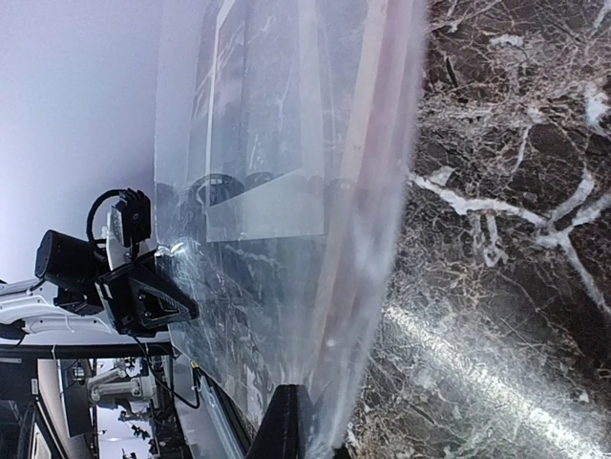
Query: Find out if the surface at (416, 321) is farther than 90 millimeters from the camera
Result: yes
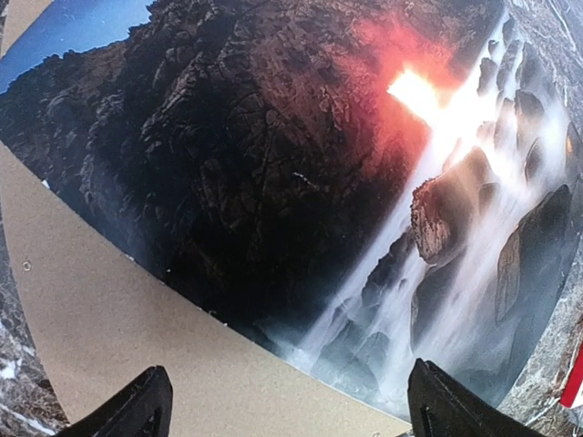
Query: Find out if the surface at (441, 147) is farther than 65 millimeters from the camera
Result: yes
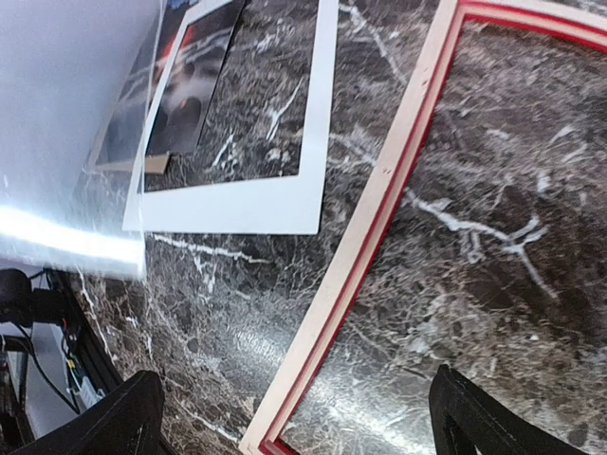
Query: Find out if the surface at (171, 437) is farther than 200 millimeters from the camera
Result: yes
